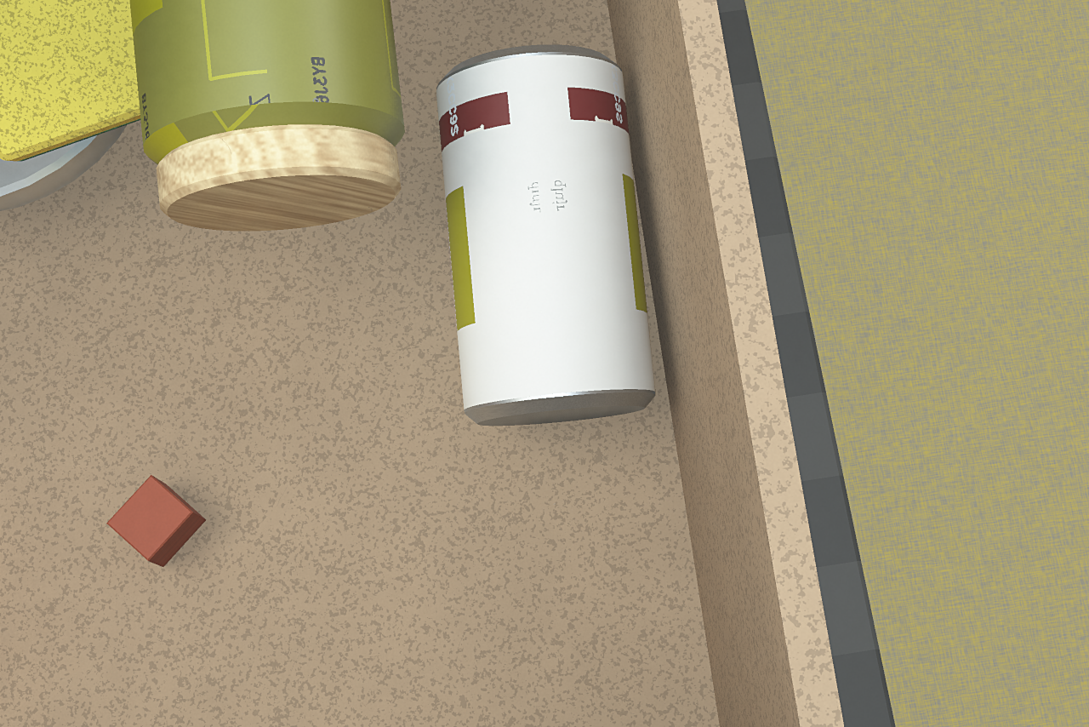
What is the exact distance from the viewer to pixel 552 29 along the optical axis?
0.563 metres

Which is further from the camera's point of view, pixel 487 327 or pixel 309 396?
pixel 309 396

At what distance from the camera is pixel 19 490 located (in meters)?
0.520

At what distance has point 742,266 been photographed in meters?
0.364

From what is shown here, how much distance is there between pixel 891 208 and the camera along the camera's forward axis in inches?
58.28

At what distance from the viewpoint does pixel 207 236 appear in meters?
0.543

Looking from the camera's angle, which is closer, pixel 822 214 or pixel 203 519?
pixel 203 519

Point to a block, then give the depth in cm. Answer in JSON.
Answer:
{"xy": [156, 521], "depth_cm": 49.6}

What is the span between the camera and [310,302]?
0.536 m

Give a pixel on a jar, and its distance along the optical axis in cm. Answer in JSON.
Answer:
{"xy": [269, 110], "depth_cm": 40.6}

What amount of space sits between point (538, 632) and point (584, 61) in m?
0.198

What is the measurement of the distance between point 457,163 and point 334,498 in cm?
13.0

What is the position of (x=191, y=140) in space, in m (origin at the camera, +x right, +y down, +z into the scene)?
(-0.102, -0.064, 0.415)

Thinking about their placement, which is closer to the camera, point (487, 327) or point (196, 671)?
point (487, 327)

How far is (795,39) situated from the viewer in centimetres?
152.7

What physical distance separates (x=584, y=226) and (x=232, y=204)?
113 mm

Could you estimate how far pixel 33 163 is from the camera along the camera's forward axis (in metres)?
0.545

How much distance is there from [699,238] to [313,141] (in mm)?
114

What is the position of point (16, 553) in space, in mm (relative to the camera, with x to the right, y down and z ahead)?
(-189, 68, 514)
